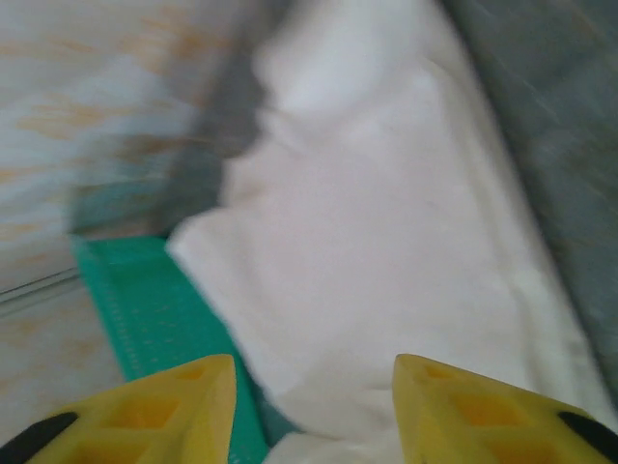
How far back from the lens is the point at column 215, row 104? About 285 mm.
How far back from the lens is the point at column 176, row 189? About 419 mm.
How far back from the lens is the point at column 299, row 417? About 278 mm.
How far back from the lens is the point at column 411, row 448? About 78 mm.
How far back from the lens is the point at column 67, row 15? About 187 mm.
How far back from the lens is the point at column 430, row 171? About 159 mm.
